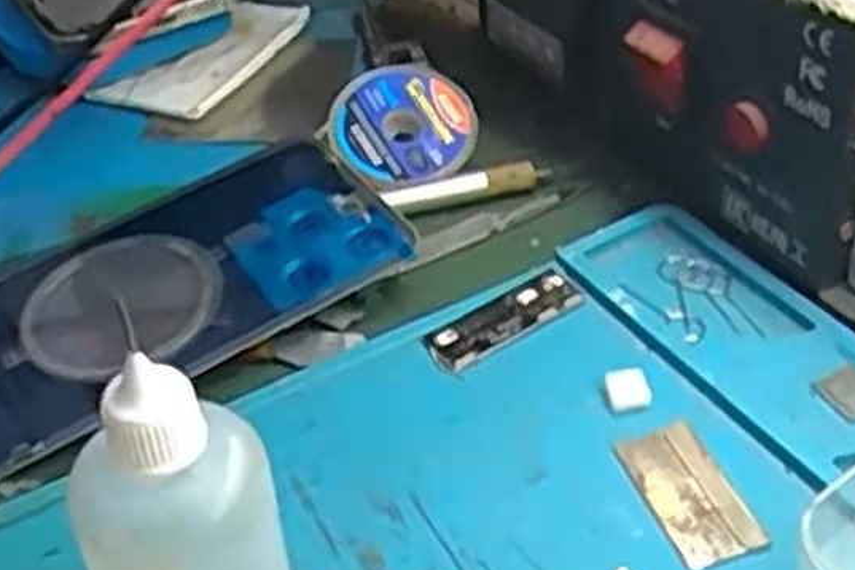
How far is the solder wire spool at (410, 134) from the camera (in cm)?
37.9
